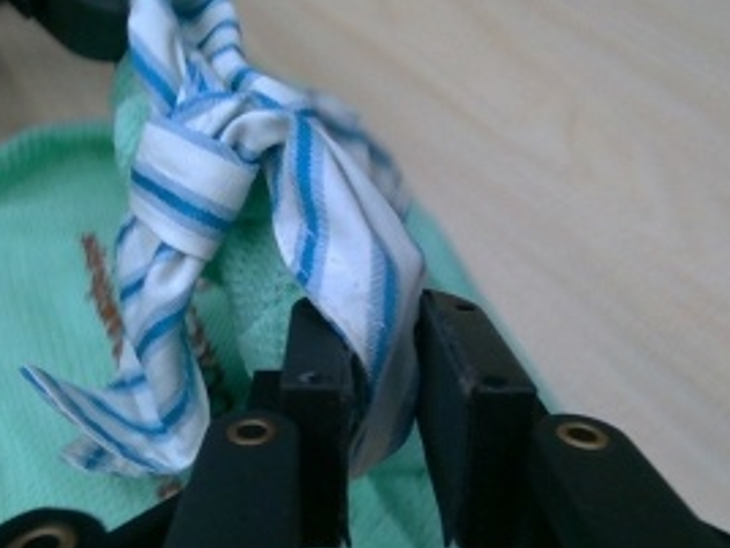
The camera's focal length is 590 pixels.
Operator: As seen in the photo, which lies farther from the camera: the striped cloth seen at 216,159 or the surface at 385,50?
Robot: The surface at 385,50.
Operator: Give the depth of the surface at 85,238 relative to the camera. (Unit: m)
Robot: 0.183 m.
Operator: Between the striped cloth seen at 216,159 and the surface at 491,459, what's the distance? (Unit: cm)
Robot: 5.8 cm.
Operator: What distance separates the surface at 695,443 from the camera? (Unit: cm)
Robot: 14.1 cm.
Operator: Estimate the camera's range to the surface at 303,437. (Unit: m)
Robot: 0.071 m.
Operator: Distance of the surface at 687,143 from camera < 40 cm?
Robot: Yes.
